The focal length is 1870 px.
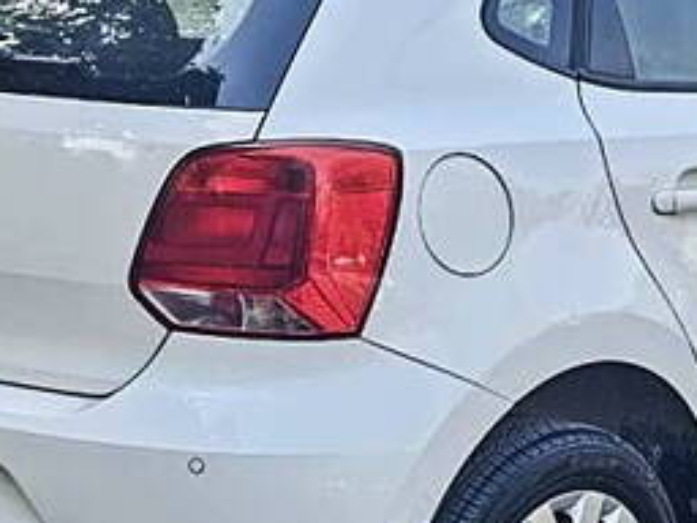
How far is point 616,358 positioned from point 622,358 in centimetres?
1

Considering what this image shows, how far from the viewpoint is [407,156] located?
111 inches

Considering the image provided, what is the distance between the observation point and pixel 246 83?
9.20ft

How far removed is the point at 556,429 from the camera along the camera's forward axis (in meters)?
3.07

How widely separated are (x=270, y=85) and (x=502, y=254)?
0.45 m

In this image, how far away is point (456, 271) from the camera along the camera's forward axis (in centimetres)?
286

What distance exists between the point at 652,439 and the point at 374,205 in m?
0.86

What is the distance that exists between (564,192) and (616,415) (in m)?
0.47

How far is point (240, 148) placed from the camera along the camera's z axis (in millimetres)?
2752

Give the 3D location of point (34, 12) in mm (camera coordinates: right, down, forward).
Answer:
(-500, -397, 3044)

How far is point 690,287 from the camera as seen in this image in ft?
10.7

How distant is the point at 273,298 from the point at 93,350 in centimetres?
29

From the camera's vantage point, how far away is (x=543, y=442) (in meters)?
3.03

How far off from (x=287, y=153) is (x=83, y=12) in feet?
1.56

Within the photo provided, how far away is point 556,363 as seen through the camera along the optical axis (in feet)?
9.88

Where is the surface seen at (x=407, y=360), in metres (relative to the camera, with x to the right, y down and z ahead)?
(0.09, 0.15, 2.80)

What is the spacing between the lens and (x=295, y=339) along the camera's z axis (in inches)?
108

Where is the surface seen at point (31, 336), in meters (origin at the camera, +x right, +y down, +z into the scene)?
(-0.48, 0.11, 2.87)

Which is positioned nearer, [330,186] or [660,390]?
[330,186]
